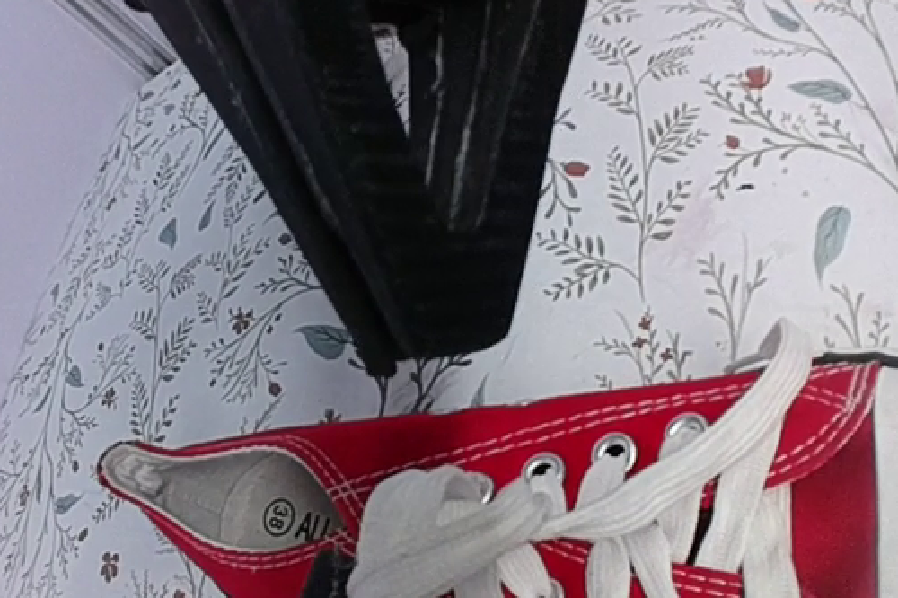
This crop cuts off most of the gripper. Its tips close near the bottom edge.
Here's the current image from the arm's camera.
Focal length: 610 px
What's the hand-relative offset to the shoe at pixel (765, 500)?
The hand-frame displacement from the fingertips to the shoe at pixel (765, 500) is 7.8 cm right, 0.5 cm up and 0.4 cm forward.

